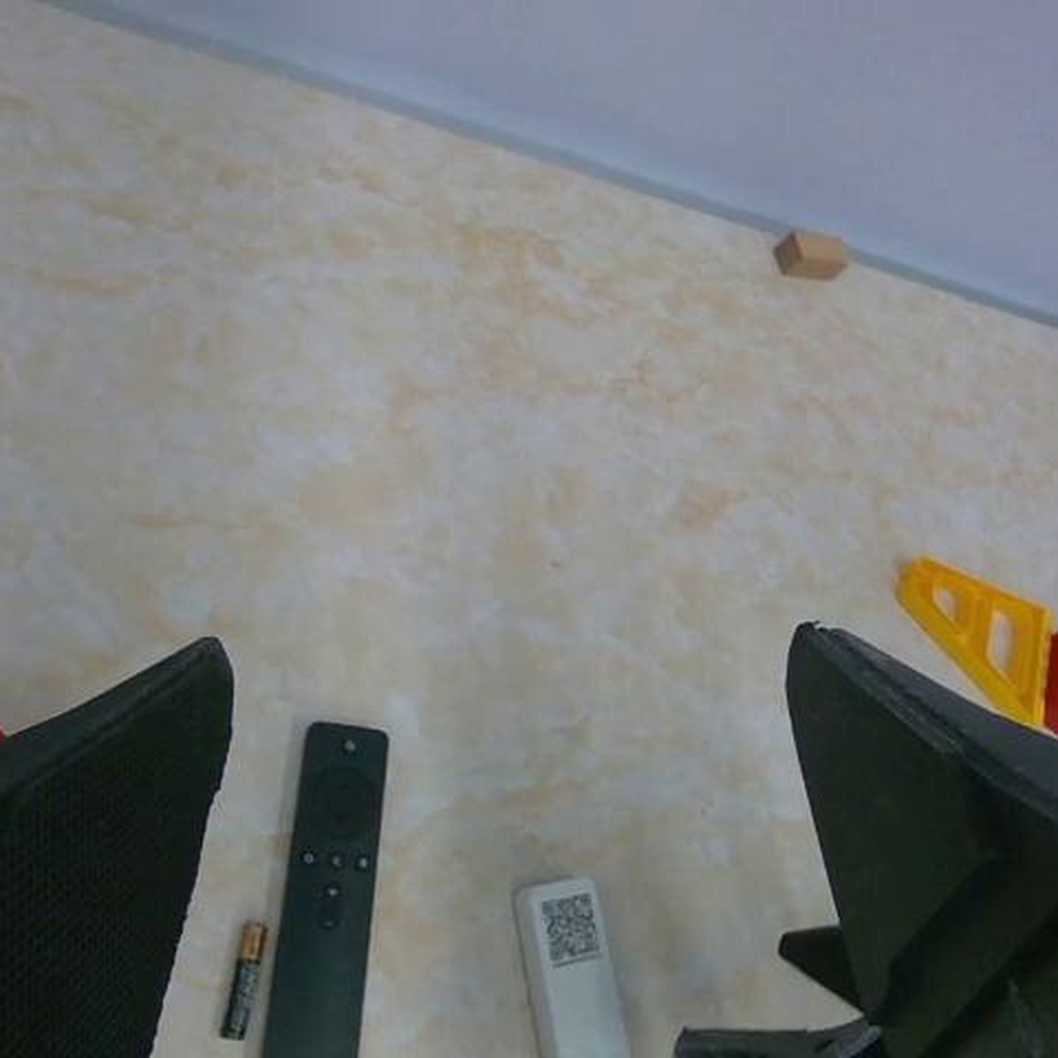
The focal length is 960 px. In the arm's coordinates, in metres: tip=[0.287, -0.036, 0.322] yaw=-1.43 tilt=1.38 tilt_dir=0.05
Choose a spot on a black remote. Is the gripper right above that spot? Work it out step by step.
Black remote: at (316, 1003)
Where the gripper would land: (220, 890)
Offset right in the image ≈ 0.042 m
Offset up in the image ≈ -0.042 m
Image right, in the arm's axes = (cos(yaw), sin(yaw)) = (cos(-1.43), sin(-1.43)) = (0.140, -0.990)
Image up, in the arm's axes = (-sin(yaw), cos(yaw)) = (0.990, 0.140)
Move = offset right × image right + offset up × image up = 0.042 × (0.140, -0.990) + (-0.042) × (0.990, 0.140) = (-0.036, -0.047) m
New position = tip + move = (0.287, -0.036) + (-0.036, -0.047) = (0.251, -0.083) m
Length of the move = √((-0.036)² + (-0.047)²) = 0.059 m
Lined up (within 0.02 m)? 0.059 ≥ 0.02, so no
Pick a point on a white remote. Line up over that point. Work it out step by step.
White remote: at (556, 909)
Where the gripper would land: (220, 890)
Offset right in the image ≈ 0.147 m
Offset up in the image ≈ -0.002 m
Image right, in the arm's axes = (cos(yaw), sin(yaw)) = (cos(-1.43), sin(-1.43)) = (0.140, -0.990)
Image up, in the arm's axes = (-sin(yaw), cos(yaw)) = (0.990, 0.140)
Move = offset right × image right + offset up × image up = 0.147 × (0.140, -0.990) + (-0.002) × (0.990, 0.140) = (0.019, -0.146) m
New position = tip + move = (0.287, -0.036) + (0.019, -0.146) = (0.306, -0.182) m
Length of the move = √(0.019² + (-0.146)²) = 0.147 m
Already lined up (within 0.02 m)? 0.147 ≥ 0.02, so no
